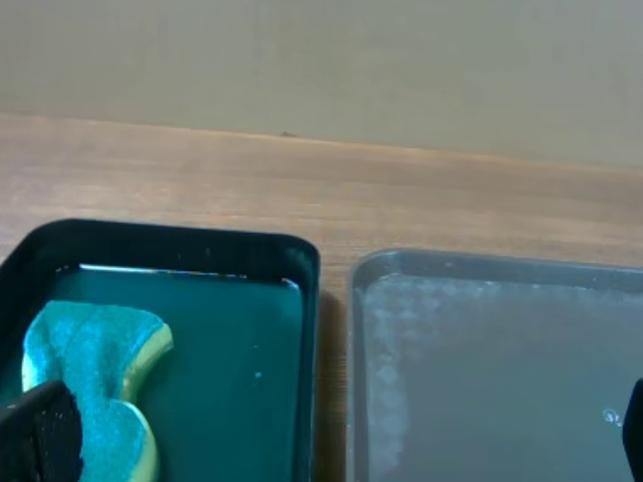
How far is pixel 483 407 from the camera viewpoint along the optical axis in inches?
12.32

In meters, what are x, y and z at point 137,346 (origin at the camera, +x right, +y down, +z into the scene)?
(-0.096, 0.055, 0.298)

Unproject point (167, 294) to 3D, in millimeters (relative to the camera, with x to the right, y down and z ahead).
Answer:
(-101, 35, 371)

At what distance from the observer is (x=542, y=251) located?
45.9 centimetres

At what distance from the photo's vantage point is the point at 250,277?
38.9 cm

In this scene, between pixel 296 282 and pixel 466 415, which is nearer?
pixel 466 415

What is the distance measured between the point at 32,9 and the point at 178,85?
15.0 centimetres

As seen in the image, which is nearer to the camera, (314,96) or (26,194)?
(26,194)

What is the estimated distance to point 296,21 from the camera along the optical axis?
1.757 feet

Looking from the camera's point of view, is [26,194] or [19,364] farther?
[26,194]

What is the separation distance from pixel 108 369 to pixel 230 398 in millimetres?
65

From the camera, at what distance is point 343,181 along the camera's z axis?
21.05 inches

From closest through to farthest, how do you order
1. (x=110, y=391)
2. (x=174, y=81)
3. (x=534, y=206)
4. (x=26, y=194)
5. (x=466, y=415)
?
(x=110, y=391) < (x=466, y=415) < (x=26, y=194) < (x=534, y=206) < (x=174, y=81)

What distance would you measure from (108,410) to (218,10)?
0.406m

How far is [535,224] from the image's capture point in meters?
0.496

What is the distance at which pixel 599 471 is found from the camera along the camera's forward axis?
28.3 cm

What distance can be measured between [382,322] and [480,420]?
9.1cm

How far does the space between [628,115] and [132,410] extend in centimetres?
58.0

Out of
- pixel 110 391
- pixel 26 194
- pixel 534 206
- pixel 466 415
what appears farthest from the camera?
pixel 534 206

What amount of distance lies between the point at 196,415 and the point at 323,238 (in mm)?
193

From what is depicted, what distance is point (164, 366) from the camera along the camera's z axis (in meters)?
0.321

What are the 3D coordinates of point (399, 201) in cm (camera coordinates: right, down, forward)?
(7.4, -3.8, 51.2)

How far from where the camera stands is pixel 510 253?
17.83 inches
